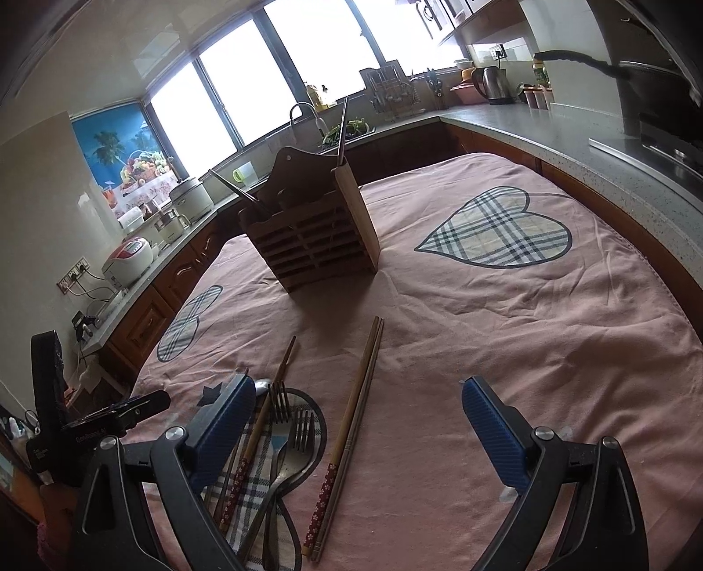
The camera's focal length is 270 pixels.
how far between the point at 464,197 and the point at 566,437
a. 39 centimetres b. 168 centimetres c. 63 centimetres d. 103 centimetres
a. 39 centimetres
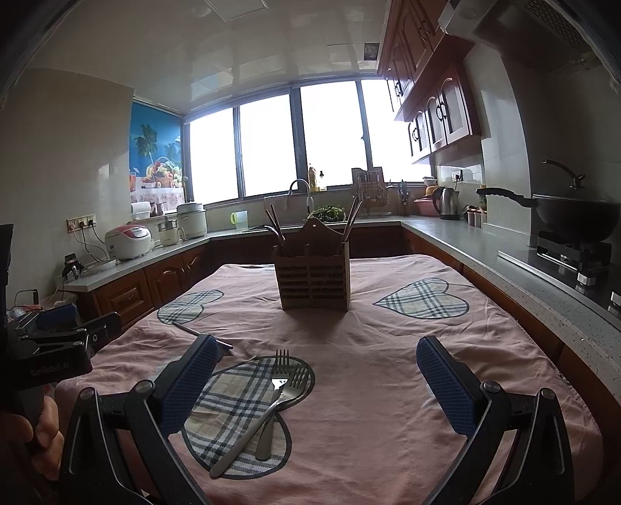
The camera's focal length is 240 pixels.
how far between the point at 195,256 and the point at 250,148
a. 227 centimetres b. 137 centimetres c. 375 centimetres
b. 137 centimetres
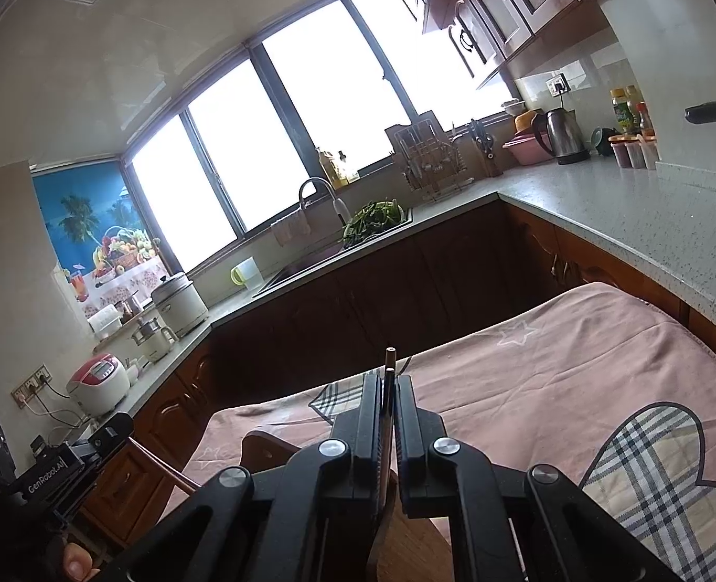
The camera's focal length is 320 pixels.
how far between the point at 277,423 and the point at 609,323
a. 53 centimetres b. 36 centimetres c. 112 centimetres d. 77 centimetres
a. 53 centimetres
